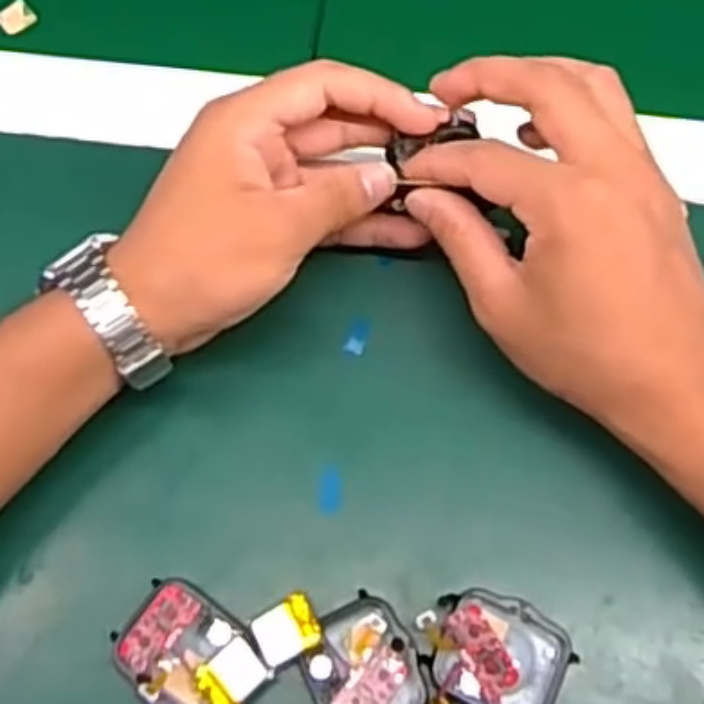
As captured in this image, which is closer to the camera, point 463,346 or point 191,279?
point 191,279

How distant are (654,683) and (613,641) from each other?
0.062ft

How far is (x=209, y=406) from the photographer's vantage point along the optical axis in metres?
0.401

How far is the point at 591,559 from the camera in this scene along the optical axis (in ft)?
1.262

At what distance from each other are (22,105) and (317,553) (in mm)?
325

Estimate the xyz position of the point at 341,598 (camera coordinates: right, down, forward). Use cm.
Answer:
(-0.4, 8.9, 38.2)

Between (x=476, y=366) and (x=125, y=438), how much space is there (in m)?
0.138

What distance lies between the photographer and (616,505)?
0.388 metres

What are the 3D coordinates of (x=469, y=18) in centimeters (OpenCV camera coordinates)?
(7.3, -20.6, 62.1)

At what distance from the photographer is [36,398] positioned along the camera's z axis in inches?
14.15

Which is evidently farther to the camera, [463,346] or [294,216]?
[463,346]

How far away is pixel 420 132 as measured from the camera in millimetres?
369

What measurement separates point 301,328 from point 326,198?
60 mm

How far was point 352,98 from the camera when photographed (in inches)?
14.41

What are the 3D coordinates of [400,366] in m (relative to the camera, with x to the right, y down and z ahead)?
(0.019, 0.005, 0.405)

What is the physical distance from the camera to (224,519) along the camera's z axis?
39.3cm

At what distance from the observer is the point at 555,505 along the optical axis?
390 millimetres

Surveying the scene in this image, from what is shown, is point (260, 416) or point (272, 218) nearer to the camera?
point (272, 218)

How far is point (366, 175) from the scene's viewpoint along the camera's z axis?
0.386m

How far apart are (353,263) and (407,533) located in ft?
0.358

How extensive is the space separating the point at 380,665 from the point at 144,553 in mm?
95
